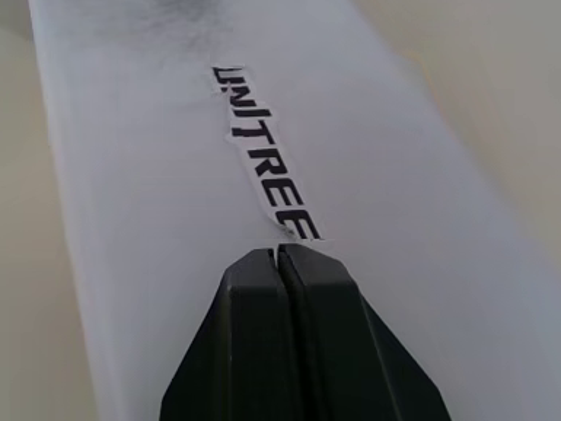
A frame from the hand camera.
- Need depth of the lettering at (264, 168) from the camera. Give it in centimeters.
= 11.5
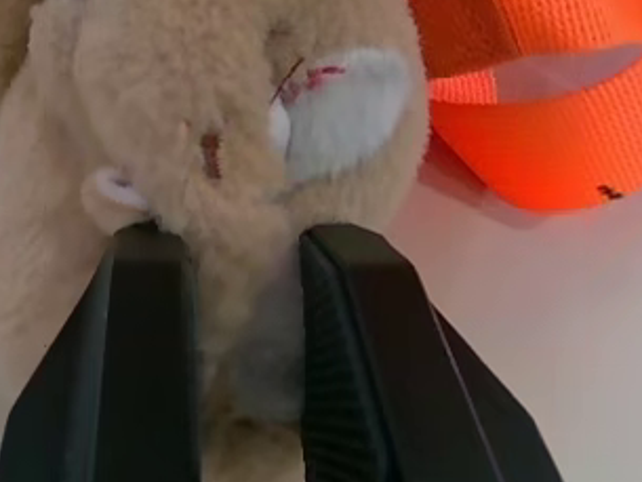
- Need depth of the tan plush bear at (192, 104) from the camera. Give it in centimeters.
= 8.5
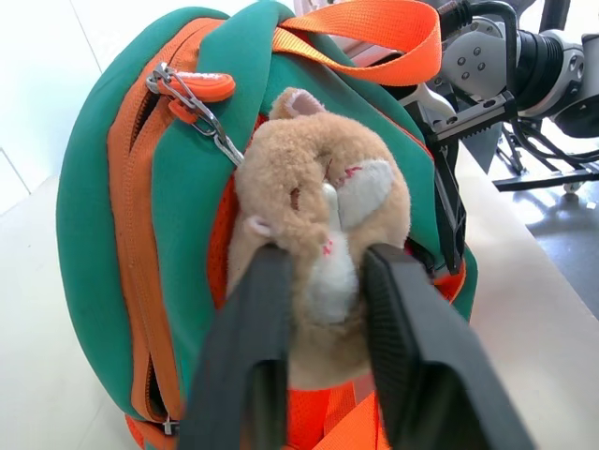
- Need depth of point (275, 161) from the camera. Give it in centimeters.
= 9.2
